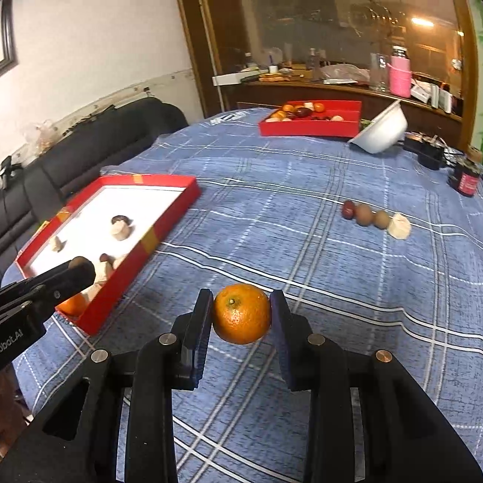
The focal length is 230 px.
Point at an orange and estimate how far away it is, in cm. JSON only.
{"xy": [242, 307], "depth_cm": 10.7}
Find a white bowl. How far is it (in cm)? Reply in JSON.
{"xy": [386, 129], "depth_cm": 30.1}
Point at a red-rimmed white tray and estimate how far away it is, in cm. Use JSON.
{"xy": [155, 201], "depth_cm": 34.7}
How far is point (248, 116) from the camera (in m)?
0.61
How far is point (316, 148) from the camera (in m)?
0.42
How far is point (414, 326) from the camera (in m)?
0.15
